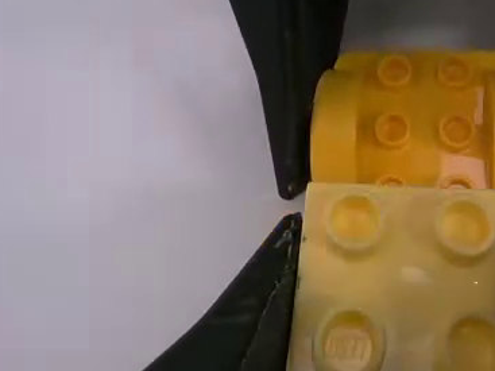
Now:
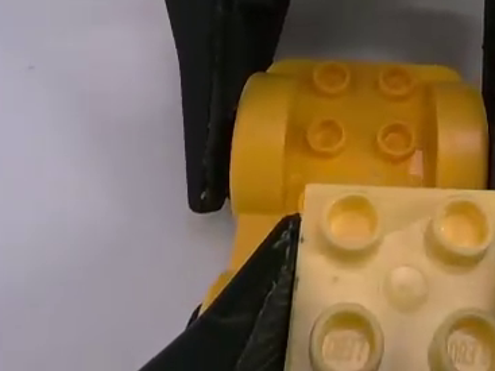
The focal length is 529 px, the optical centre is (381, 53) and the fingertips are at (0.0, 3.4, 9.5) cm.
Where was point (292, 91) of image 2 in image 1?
[359, 87]
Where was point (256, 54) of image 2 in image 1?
[324, 45]
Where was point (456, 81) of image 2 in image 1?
out of view
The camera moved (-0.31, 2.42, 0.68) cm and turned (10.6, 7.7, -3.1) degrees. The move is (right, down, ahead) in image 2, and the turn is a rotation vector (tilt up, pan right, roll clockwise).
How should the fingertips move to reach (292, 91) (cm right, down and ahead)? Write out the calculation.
In image 1: (359, 87)
Lens distortion: small
Without the rotation = (359, 87) rotated by (-10.6, -7.7, 3.1) degrees = (280, 186)
Disparity in y = 186 - 91 = 95 px
Pixels from centre = 186 - 53 = 133 px
Depth = (focal length * move down - pixels from centre * move ahead) / disparity = (529 * 2.42 - 133 * 0.68) / 95 = (1280.18 - 90.44) / 95 = 1189.74 / 95 = 12.5 cm
Right of the camera = (x - centre x) * depth / focal length = (292 - 381) * 12.5 / 529 = -2.1 cm
Down from the camera = (y - centre y) * depth / focal length = (91 - 53) * 12.5 / 529 = 0.9 cm
From the fingertips = (right, down, depth) - fingertips = (-2.1, 0.9, 12.5) - (0.0, 3.4, 9.5) = (-2.1, -2.5, 3.0) cm
Between the fingers? no
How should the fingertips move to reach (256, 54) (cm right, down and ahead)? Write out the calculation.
In image 1: (324, 45)
Lens distortion: small
Without the rotation = (324, 45) rotated by (-10.6, -7.7, 3.1) degrees = (247, 140)
Disparity in y = 140 - 54 = 86 px
Pixels from centre = 140 - 53 = 87 px
Depth = (focal length * move down - pixels from centre * move ahead) / disparity = (529 * 2.42 - 87 * 0.68) / 86 = (1280.18 - 59.16) / 86 = 1221.02 / 86 = 14.2 cm
Right of the camera = (x - centre x) * depth / focal length = (256 - 381) * 14.2 / 529 = -3.4 cm
Down from the camera = (y - centre y) * depth / focal length = (54 - 53) * 14.2 / 529 = 0.0 cm
From the fingertips = (right, down, depth) - fingertips = (-3.4, 0.0, 14.2) - (0.0, 3.4, 9.5) = (-3.4, -3.4, 4.7) cm
Between the fingers? no
